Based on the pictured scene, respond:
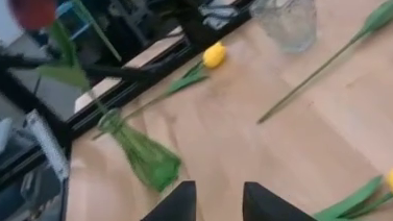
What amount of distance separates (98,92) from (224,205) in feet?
1.651

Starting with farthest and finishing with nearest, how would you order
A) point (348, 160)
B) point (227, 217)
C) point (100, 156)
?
1. point (100, 156)
2. point (227, 217)
3. point (348, 160)

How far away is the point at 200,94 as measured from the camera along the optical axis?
0.598m

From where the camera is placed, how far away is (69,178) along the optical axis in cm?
63.5

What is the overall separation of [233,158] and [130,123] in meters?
0.275

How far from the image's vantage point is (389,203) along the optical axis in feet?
1.002

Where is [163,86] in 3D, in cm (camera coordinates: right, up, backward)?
(-6.9, 4.9, -69.4)

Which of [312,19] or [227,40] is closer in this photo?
[312,19]

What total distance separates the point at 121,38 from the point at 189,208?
298.8 cm

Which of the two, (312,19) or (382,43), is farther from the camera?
(312,19)

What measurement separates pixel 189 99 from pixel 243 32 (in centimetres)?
18.0

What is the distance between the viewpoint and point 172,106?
61.8 centimetres

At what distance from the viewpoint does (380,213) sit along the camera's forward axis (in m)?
0.303

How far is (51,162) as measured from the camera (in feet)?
2.164

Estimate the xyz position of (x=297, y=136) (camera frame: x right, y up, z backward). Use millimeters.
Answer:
(125, -34, -417)

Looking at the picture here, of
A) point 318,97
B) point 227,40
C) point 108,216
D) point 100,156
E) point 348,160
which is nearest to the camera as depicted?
point 348,160

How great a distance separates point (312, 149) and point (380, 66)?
0.142 meters

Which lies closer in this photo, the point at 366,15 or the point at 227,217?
the point at 227,217

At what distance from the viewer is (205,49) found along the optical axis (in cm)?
70.2

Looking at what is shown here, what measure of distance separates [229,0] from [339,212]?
59.3cm

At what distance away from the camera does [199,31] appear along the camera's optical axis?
687 millimetres

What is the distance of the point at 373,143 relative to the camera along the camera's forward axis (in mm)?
358

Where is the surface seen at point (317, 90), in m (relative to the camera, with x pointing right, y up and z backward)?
(0.161, 0.025, -0.454)
